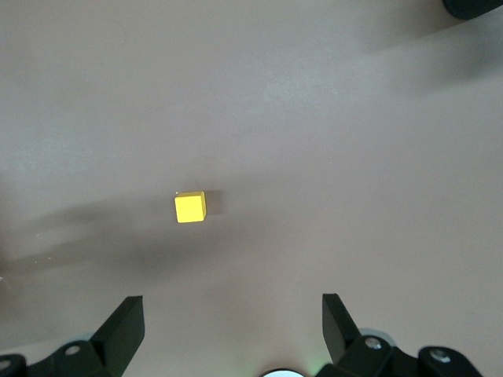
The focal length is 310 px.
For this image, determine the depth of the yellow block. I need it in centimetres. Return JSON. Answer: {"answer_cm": 55.7}
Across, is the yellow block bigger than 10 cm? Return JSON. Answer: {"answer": false}
